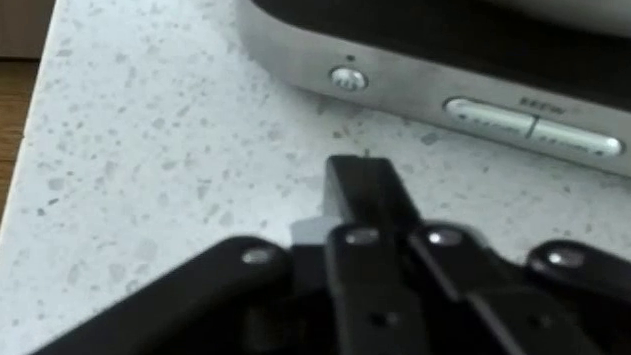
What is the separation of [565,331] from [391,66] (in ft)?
0.31

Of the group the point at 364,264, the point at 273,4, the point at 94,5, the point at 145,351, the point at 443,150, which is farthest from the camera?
the point at 94,5

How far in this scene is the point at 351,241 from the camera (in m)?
0.13

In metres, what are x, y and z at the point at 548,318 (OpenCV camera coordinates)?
(0.031, 0.019, 0.104)

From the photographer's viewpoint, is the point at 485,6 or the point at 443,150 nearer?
the point at 485,6

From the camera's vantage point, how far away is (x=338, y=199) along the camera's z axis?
0.15 m

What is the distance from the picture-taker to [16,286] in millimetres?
183

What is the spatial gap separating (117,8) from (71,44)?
0.02 meters

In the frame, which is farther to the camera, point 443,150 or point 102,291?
point 443,150

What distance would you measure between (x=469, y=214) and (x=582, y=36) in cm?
5.2

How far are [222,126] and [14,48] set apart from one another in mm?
1120

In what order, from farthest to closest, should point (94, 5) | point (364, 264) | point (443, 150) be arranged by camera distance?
point (94, 5) → point (443, 150) → point (364, 264)

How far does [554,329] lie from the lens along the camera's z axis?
4.01 inches

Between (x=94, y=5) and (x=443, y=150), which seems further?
(x=94, y=5)

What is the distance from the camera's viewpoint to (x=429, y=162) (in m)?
0.20

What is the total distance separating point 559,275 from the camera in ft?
0.40

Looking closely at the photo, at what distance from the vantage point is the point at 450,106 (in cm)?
18.8

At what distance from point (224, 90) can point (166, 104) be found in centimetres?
1.8

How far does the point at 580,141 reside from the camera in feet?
0.61

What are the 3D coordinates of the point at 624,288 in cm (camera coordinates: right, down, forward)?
(4.7, 1.7, 12.0)

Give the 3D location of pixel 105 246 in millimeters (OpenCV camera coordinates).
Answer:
(-55, 18, 189)

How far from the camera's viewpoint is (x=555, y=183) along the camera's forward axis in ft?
0.67
